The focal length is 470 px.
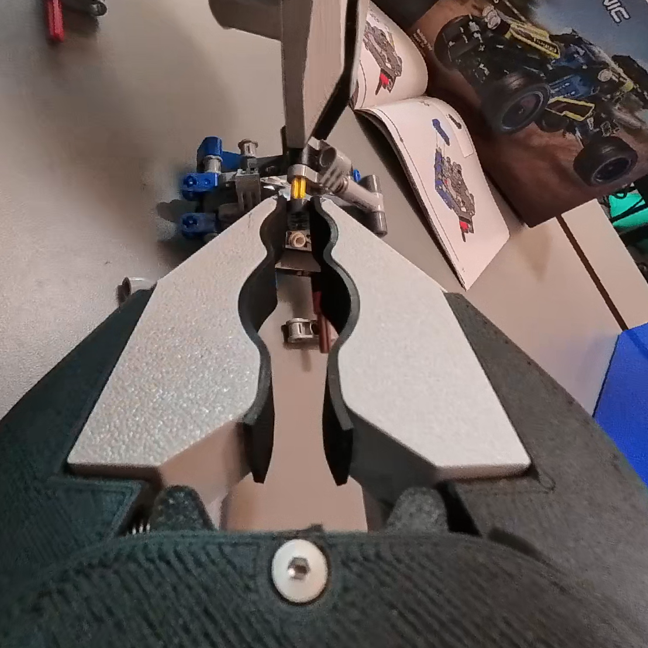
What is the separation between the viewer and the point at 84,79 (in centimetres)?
16.0

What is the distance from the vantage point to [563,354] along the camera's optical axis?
14.20 inches

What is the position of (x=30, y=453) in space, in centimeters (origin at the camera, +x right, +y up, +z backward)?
(-4.1, -1.7, -6.7)

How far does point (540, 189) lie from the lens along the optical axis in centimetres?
36.8

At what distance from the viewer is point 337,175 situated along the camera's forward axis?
15.2 centimetres

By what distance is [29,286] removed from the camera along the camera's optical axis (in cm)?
13.2

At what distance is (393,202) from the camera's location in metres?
0.276

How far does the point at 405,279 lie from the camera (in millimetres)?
99

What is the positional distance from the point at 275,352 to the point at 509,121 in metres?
0.281

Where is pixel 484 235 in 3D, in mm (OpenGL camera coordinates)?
(113, 68, -335)

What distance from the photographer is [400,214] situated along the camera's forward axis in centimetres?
27.6

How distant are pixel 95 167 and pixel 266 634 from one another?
0.154m

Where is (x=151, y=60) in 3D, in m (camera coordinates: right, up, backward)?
(-0.075, 0.116, -0.183)

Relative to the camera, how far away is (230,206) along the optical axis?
0.520ft

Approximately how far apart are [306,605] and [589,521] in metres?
0.036
